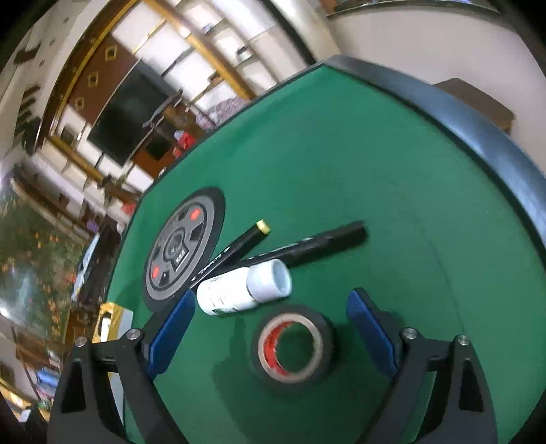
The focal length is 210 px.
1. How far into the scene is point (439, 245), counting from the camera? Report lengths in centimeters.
11 centimeters
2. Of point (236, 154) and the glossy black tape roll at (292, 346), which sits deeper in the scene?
point (236, 154)
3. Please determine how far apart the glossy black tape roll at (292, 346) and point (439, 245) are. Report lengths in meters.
0.13 meters
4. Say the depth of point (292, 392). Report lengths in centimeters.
11 centimeters
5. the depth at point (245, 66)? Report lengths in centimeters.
157 centimeters
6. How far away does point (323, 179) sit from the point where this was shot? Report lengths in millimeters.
207 millimeters
